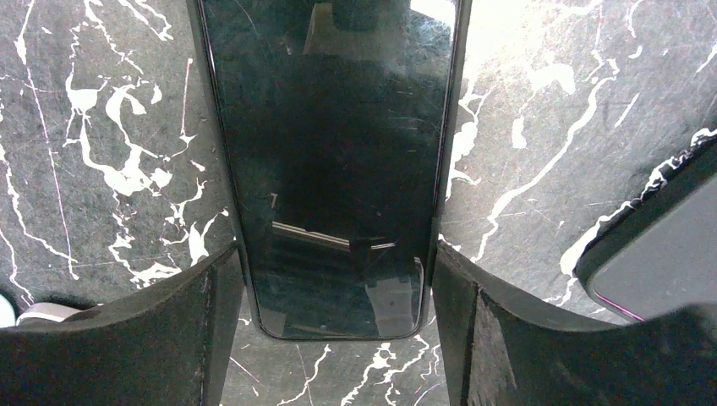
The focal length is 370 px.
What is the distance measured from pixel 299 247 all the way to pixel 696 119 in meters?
0.147

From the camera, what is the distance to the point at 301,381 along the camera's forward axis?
199mm

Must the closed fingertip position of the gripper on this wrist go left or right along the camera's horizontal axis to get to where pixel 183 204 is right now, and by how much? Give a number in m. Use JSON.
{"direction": "left", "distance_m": 0.060}

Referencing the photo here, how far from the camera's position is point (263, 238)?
134mm

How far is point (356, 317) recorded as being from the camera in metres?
0.155

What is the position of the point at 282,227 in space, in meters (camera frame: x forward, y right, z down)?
(0.133, -0.028, 0.008)

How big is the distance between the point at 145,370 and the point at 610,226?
0.545 feet

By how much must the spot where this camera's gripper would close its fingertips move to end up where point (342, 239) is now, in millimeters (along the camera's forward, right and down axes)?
(-14, 2, -5)

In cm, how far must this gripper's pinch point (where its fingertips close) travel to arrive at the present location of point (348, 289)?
1.6

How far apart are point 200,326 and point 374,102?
7.9 centimetres

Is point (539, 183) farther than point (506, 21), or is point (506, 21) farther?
point (539, 183)

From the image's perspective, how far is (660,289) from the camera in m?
0.155

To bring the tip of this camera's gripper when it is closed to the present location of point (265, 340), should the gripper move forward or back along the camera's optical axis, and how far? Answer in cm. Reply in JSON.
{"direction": "forward", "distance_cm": 3.2}

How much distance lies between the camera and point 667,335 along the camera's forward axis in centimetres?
4.0

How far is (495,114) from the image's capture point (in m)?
0.124

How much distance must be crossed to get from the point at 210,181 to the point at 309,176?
0.133ft

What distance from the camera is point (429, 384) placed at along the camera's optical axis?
20.2cm

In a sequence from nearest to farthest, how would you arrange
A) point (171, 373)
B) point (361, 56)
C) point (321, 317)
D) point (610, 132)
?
1. point (171, 373)
2. point (361, 56)
3. point (610, 132)
4. point (321, 317)

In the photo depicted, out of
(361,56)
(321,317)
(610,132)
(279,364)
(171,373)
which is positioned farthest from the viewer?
(279,364)

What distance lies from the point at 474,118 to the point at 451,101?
0.017 meters

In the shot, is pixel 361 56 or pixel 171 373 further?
pixel 361 56

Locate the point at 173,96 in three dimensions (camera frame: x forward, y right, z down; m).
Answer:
(0.119, -0.060, -0.036)

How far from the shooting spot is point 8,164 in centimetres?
13.0

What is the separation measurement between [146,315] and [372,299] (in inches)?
3.58

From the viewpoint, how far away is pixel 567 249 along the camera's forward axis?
0.154 meters

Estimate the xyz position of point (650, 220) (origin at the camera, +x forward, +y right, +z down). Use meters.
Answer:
(0.137, 0.110, 0.005)

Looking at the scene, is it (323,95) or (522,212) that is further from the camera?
(522,212)
